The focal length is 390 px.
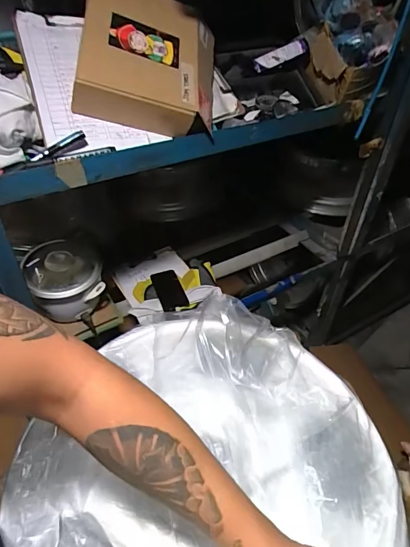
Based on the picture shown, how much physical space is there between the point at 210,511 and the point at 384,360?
1.96 meters

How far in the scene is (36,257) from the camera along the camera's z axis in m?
1.13

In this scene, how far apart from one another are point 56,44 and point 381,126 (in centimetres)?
83.7

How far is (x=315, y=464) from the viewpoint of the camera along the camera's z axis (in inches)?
19.39

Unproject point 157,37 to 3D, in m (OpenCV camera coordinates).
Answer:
(-0.087, -0.435, 0.717)

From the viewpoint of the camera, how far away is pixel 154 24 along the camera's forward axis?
0.78m

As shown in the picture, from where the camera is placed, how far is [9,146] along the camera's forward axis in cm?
65.1

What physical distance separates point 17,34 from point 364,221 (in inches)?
43.34

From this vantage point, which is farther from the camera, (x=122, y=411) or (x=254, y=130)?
(x=254, y=130)

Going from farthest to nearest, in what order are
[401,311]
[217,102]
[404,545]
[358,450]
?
[401,311]
[217,102]
[358,450]
[404,545]

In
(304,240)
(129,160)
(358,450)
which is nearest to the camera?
(358,450)

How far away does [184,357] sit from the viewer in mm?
627

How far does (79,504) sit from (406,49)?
1114 millimetres

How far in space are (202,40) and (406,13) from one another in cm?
45.7

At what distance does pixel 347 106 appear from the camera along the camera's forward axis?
0.95m

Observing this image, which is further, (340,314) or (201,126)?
(340,314)

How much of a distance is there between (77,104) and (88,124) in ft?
0.12

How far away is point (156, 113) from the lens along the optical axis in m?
0.68

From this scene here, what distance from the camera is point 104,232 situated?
130.2cm

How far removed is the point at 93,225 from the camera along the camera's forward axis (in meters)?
1.28

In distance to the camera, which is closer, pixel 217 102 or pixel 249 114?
pixel 217 102

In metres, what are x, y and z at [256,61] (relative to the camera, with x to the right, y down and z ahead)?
(0.126, -0.521, 0.959)

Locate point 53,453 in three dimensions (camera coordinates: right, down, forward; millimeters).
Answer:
(-200, 239, 516)
